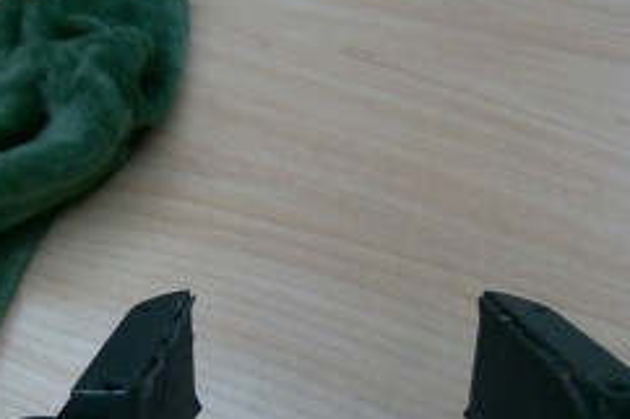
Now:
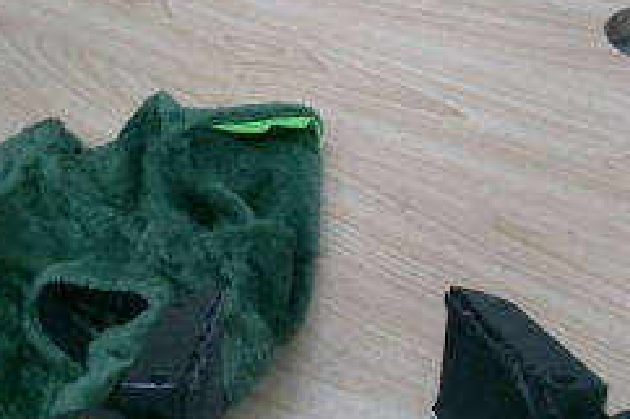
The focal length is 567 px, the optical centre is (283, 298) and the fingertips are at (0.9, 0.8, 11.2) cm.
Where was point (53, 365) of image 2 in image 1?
out of view
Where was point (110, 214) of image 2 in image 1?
out of view
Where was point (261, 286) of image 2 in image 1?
[112, 60]
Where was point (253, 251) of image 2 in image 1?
[109, 46]
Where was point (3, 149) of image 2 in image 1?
out of view
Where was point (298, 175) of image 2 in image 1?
[160, 10]
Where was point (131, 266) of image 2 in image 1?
out of view
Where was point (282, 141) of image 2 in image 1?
out of view
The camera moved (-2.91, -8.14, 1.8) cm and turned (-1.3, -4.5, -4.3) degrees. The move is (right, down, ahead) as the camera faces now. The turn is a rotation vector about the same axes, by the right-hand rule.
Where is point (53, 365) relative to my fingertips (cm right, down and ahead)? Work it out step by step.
Same point in image 1: out of view, so can't triangulate
Estimated depth ≈ 17.5 cm
Right of the camera = (x − centre x) × depth / focal length = (53 − 283) × 17.5 / 567 = -7.1 cm
Down from the camera = (y − centre y) × depth / focal length = (365 − 298) × 17.5 / 567 = 2.1 cm
From the fingertips = (right, down, depth) − fingertips = (-7.1, 2.1, 17.5) − (0.9, 0.8, 11.2) = (-8.0, 1.3, 6.3) cm
Between the fingers? no
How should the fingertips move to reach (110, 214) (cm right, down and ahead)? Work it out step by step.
Same point in image 1: out of view, so can't triangulate
Estimated depth ≈ 21.3 cm
Right of the camera = (x − centre x) × depth / focal length = (110 − 283) × 21.3 / 567 = -6.5 cm
Down from the camera = (y − centre y) × depth / focal length = (214 − 298) × 21.3 / 567 = -3.2 cm
From the fingertips = (right, down, depth) − fingertips = (-6.5, -3.2, 21.3) − (0.9, 0.8, 11.2) = (-7.4, -4.0, 10.1) cm
Between the fingers? no
